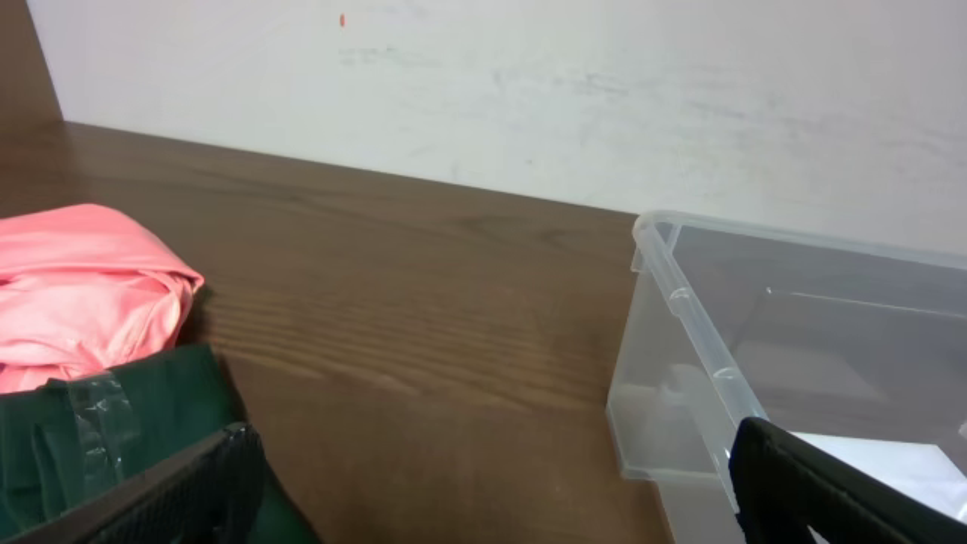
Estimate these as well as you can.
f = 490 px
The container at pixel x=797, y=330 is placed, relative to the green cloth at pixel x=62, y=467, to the right in this shot.
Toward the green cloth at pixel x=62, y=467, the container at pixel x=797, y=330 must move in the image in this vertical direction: down.
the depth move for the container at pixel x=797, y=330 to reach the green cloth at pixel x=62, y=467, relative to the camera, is closer
